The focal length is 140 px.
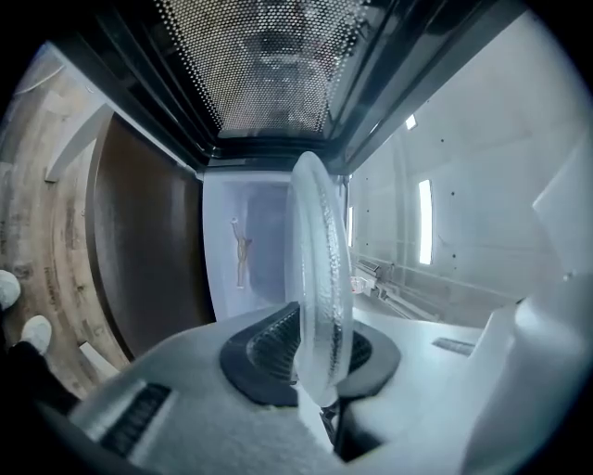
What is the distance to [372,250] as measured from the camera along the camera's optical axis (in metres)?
3.874

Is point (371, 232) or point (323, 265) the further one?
point (371, 232)

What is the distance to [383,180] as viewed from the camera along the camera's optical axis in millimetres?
3476

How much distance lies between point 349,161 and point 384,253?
3.897 meters

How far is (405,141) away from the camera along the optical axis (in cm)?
251.7

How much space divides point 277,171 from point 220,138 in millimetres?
95

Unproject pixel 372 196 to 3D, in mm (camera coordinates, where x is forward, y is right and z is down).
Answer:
(4003, 2227, -1227)

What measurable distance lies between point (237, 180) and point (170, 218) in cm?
12.1

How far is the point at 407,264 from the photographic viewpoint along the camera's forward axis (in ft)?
8.506

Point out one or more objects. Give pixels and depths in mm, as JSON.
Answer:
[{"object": "plate", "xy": [320, 269], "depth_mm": 90}]

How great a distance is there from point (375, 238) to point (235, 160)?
4267 mm

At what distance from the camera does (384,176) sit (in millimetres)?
3376

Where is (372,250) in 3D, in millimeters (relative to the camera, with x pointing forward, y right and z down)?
(3922, 2144, 434)

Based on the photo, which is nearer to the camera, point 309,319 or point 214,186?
point 309,319

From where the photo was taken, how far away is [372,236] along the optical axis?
12.949ft

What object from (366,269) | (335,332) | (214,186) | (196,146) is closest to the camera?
(335,332)

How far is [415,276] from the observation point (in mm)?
2336

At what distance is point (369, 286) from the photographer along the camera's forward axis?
3.156 m
